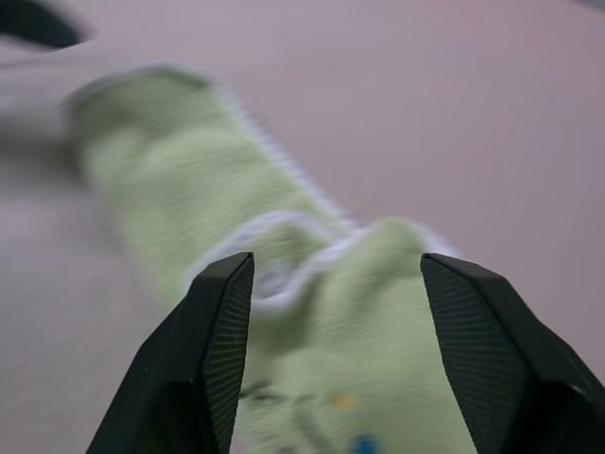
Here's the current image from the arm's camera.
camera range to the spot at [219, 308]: 7.0 cm
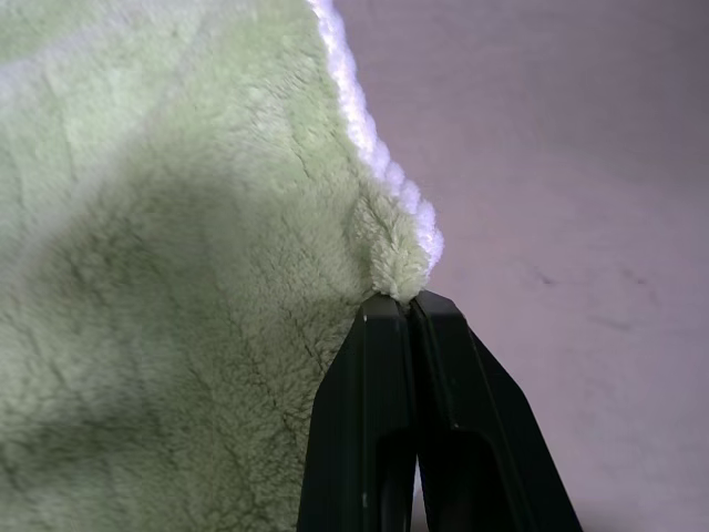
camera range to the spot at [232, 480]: 8.2 cm
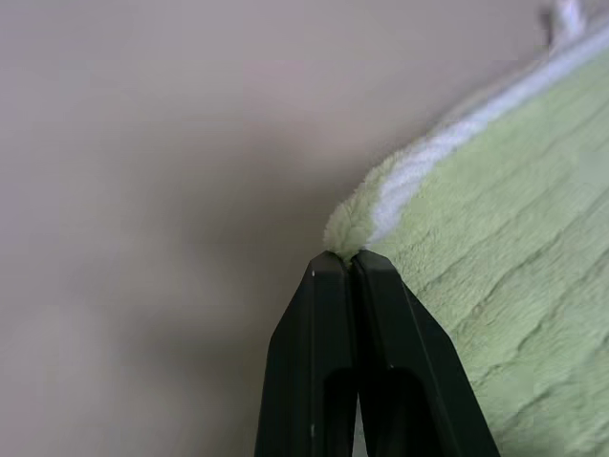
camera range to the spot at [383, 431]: 6.5 cm
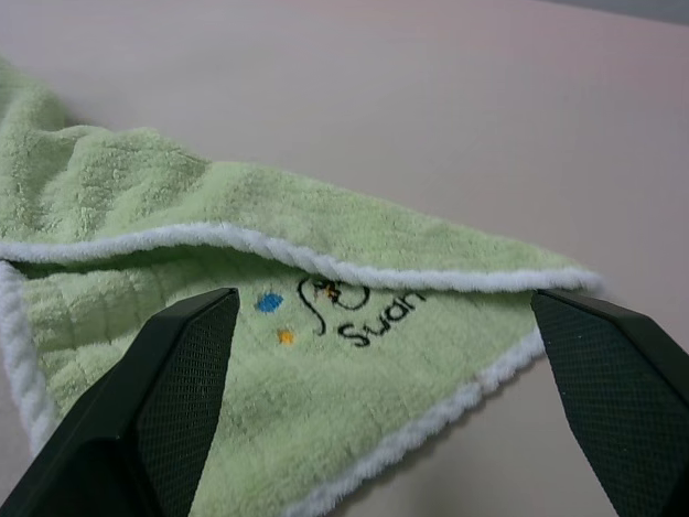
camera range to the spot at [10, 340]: 14.6 cm
